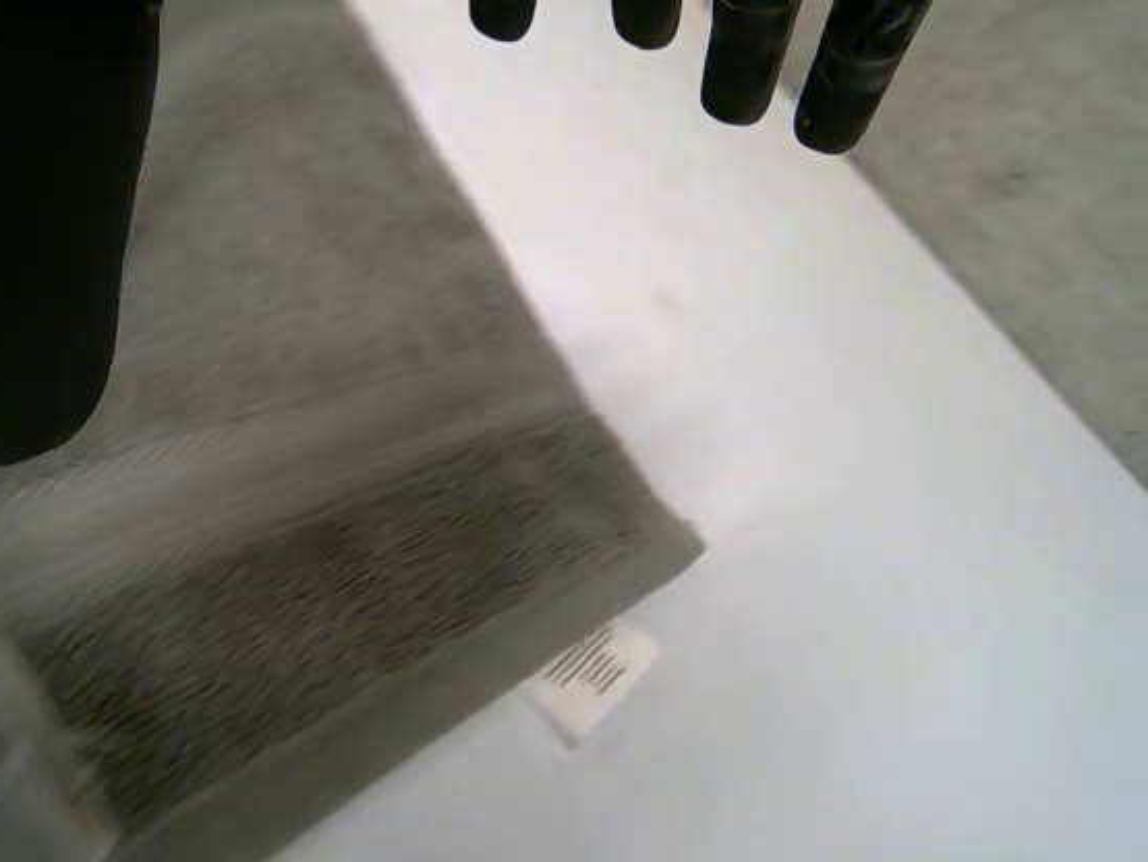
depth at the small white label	25 cm
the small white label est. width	2 cm
